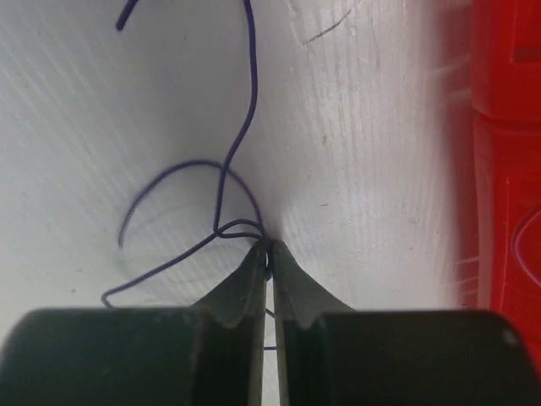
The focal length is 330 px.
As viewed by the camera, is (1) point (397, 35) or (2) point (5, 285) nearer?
(1) point (397, 35)

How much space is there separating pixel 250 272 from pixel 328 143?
0.05 metres

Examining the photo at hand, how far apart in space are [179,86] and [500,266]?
0.13 m

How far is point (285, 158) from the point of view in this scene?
12.1 cm

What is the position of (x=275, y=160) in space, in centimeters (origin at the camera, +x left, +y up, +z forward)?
(-0.2, 1.7, 12.1)

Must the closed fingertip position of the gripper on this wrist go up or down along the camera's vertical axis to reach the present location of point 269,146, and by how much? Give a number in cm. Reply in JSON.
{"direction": "up", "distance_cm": 3.9}

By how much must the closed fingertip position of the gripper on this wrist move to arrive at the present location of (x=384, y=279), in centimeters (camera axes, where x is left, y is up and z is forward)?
(-5.9, -2.0, 2.0)

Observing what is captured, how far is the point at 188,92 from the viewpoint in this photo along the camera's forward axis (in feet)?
0.34

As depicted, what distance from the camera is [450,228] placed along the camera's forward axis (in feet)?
0.49

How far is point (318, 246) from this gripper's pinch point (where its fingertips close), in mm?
23

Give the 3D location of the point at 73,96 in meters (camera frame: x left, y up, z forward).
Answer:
(0.062, 0.035, 0.102)

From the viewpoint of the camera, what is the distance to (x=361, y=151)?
121 mm

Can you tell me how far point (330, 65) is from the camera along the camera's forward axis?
101 mm

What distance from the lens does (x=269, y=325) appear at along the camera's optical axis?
0.19m

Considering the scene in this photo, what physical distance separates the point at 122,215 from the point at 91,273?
42 millimetres

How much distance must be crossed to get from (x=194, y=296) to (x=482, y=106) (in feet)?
0.48

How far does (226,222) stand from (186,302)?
2.37 inches

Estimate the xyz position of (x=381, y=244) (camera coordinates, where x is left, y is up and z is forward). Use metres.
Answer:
(-0.051, -0.017, 0.153)

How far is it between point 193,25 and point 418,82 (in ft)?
0.23

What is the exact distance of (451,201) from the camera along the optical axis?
0.14 m

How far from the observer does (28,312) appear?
0.17 meters

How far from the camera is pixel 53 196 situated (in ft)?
0.41

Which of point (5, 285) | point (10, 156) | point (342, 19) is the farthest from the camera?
point (5, 285)

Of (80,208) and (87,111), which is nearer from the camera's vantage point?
(87,111)

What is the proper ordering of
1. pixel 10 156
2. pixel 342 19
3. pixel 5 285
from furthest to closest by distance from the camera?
pixel 5 285
pixel 10 156
pixel 342 19

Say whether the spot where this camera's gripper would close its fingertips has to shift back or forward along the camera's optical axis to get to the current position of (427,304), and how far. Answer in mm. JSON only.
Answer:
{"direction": "forward", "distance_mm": 38}

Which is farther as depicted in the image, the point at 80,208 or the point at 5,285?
the point at 5,285
